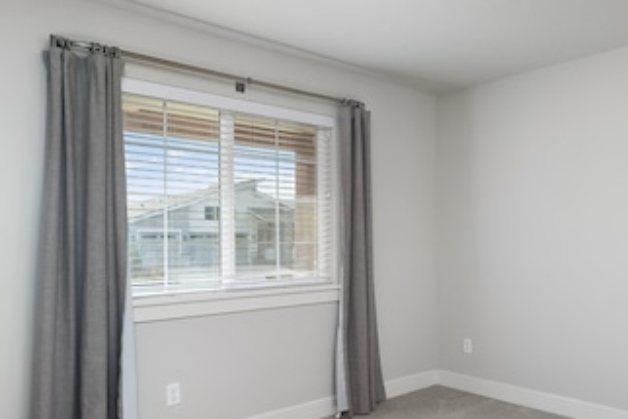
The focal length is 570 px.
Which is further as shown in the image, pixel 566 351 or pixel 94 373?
pixel 566 351

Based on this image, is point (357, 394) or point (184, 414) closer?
point (184, 414)

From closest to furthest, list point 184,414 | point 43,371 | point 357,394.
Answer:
point 43,371 → point 184,414 → point 357,394

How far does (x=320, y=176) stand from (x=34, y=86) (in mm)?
1790

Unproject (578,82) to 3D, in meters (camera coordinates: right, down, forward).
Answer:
(1.80, -0.86, 3.70)

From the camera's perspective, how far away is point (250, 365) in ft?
11.8

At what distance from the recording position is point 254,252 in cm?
372

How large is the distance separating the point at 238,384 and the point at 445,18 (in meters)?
2.48

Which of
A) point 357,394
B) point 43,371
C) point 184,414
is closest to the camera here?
point 43,371

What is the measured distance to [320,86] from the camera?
4018mm

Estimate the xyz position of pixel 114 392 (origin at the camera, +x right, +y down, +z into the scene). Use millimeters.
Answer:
(-989, 933, 2986)

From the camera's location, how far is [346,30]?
11.1ft

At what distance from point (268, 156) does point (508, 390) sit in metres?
2.46

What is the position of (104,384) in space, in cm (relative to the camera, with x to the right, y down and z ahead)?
(-100, 86, 289)

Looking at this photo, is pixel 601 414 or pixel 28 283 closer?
pixel 28 283

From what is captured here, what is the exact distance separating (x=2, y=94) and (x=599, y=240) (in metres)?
3.45

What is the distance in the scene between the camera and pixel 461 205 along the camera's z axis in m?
4.51

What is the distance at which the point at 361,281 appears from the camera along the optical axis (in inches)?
158

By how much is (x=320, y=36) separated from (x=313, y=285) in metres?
1.62

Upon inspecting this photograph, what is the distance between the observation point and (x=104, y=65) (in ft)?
10.00

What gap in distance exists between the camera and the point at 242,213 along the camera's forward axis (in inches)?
144

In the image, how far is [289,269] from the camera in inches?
153

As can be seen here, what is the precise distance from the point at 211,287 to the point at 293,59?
1.59 meters
